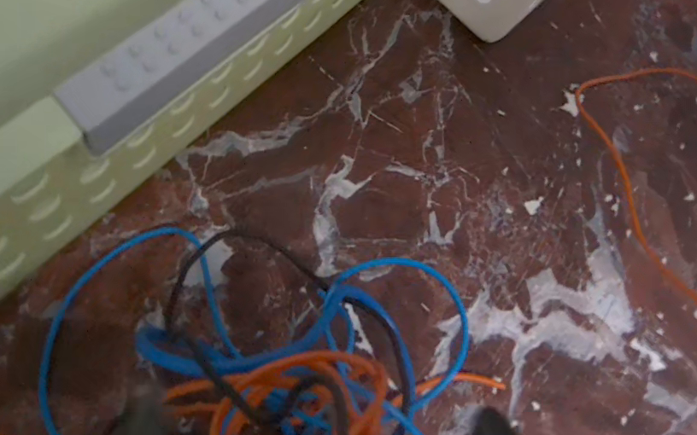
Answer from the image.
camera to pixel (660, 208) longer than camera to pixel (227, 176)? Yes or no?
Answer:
Yes
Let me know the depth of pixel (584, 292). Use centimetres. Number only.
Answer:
21.3
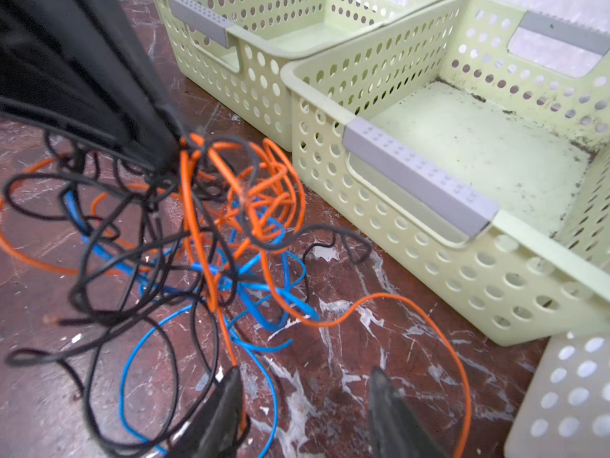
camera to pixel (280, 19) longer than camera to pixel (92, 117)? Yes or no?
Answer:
Yes
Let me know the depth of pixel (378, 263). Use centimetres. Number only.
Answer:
18.7
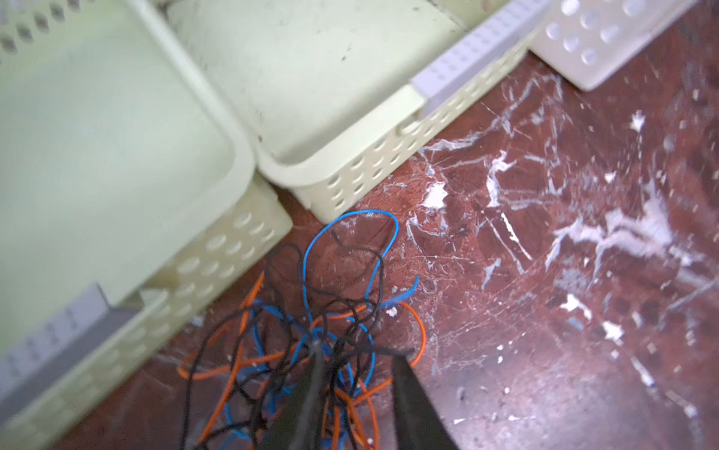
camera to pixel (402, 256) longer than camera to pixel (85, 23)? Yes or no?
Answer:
No
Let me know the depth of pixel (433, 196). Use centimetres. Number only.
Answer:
17.4
